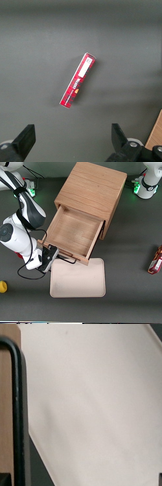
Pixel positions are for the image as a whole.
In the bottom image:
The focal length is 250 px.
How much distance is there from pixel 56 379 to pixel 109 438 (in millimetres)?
139

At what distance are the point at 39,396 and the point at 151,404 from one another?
0.192m

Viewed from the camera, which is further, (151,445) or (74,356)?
(74,356)

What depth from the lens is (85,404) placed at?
16.87 inches

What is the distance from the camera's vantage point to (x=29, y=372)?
17.70 inches

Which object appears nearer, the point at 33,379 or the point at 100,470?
the point at 100,470

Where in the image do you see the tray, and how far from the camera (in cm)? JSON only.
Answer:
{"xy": [108, 392], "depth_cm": 42.7}

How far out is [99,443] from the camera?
0.415 metres

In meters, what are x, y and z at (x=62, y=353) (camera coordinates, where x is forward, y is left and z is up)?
(0.449, 0.033, 0.093)

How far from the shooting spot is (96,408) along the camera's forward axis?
425 millimetres

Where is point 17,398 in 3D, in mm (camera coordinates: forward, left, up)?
(160, 39, 4)

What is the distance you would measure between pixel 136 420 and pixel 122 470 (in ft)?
0.279

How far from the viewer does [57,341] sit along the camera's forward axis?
0.454m

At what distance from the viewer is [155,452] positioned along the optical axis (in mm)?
402

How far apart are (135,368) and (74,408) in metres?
0.126

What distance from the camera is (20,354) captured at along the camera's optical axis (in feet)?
0.561

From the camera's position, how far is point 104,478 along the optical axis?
0.405 m

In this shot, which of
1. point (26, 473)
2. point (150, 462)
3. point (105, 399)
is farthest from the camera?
point (105, 399)

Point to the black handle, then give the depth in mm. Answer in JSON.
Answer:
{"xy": [18, 431], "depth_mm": 155}
